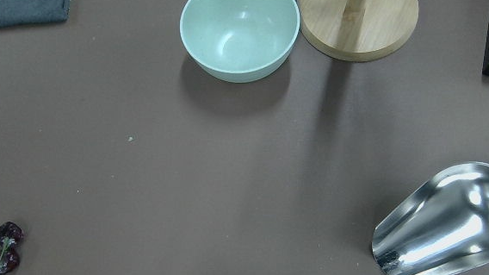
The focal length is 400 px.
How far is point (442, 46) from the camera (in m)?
0.49
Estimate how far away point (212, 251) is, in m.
0.43
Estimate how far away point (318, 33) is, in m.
0.49
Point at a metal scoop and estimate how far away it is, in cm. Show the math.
Pixel: (466, 217)
Opposite edges: (443, 171), (475, 267)
Span in the image = sqrt((475 - 443)**2 + (267 - 171)**2) = 101 px
True span ~ 9.7 cm
Depth = focal length * true span / span in the image = 400 * 9.7 / 101 = 38.4 cm
